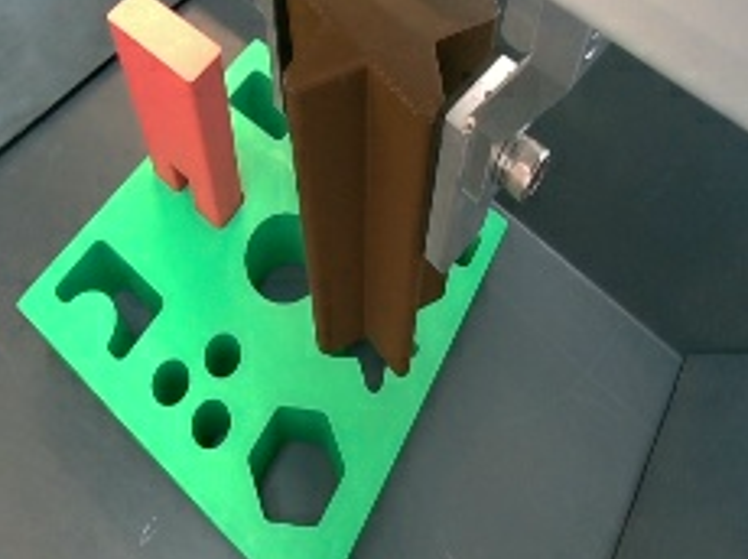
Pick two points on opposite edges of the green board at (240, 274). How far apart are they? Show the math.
Physical size ≈ 22.6 cm
Endpoints: (130, 175), (408, 425)
Apparent size = √((408 − 130)² + (425 − 175)²) = 374 px
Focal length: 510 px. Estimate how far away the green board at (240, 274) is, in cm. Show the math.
Distance = focal length × physical size ÷ apparent size = 510 × 22.6 ÷ 374 = 30.8 cm
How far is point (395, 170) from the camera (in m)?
0.122
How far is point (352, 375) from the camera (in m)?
0.303
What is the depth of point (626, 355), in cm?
37.4
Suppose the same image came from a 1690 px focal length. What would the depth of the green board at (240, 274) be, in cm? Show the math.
Distance = focal length × physical size ÷ apparent size = 1690 × 22.6 ÷ 374 = 102.1 cm
